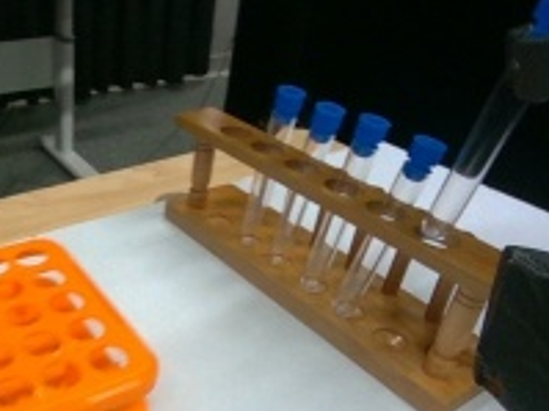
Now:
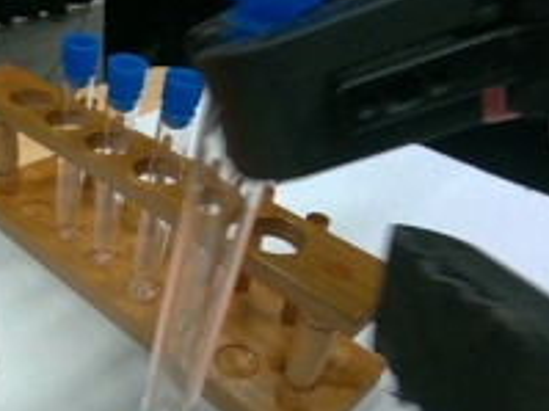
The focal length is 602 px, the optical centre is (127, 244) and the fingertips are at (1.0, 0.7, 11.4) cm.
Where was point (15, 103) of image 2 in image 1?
[225, 134]
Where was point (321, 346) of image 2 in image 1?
[469, 320]
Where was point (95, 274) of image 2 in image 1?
[271, 270]
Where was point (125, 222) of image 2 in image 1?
[296, 237]
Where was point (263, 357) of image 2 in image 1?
[411, 340]
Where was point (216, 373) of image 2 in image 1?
[373, 346]
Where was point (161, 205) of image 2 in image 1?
[349, 210]
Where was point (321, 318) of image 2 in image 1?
[473, 295]
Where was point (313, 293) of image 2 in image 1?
[469, 273]
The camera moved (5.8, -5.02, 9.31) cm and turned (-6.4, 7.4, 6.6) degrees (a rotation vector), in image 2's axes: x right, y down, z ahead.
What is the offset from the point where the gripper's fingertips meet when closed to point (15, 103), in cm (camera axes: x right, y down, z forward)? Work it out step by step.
In image 1: (225, 134)
Lens distortion: small
Corrected for the turn = (225, 134) rotated by (6.4, -7.4, -6.6) degrees = (131, 58)
Disparity in x = 131 - 15 = 116 px
Pixels from centre = 131 - 127 = 4 px
Depth = (focal length * move right - pixels from centre * move ahead) / disparity = (602 * 5.8 - 4 * 9.31) / 116 = (3491.6 - 37.24) / 116 = 3454.36 / 116 = 29.8 cm
Right of the camera = (x - centre x) * depth / focal length = (15 - 127) * 29.8 / 602 = -5.5 cm
Down from the camera = (y - centre y) * depth / focal length = (103 - 244) * 29.8 / 602 = -7.0 cm
From the fingertips = (right, down, depth) - fingertips = (-5.5, -7.0, 29.8) - (1.0, 0.7, 11.4) = (-6.5, -7.7, 18.4) cm
Would the fingertips close on that exact spot? no
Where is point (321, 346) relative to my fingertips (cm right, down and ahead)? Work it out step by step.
In image 1: (469, 320)
Lens distortion: small
Corrected for the turn = (469, 320) rotated by (6.4, -7.4, -6.6) degrees = (374, 217)
Disparity in y = 217 - 346 = -129 px
Pixels from centre = 217 - 244 = -27 px
Depth = (focal length * move down - pixels from centre * move ahead) / disparity = (602 * (-5.02) - (-27) * 9.31) / (-129) = (-3022.04 - (-251.37)) / (-129) = -2770.67 / (-129) = 21.5 cm
Right of the camera = (x - centre x) * depth / focal length = (321 - 127) * 21.5 / 602 = 6.9 cm
Down from the camera = (y - centre y) * depth / focal length = (346 - 244) * 21.5 / 602 = 3.6 cm
From the fingertips = (right, down, depth) - fingertips = (6.9, 3.6, 21.5) - (1.0, 0.7, 11.4) = (5.9, 2.9, 10.1) cm
Would the fingertips close on that exact spot? no
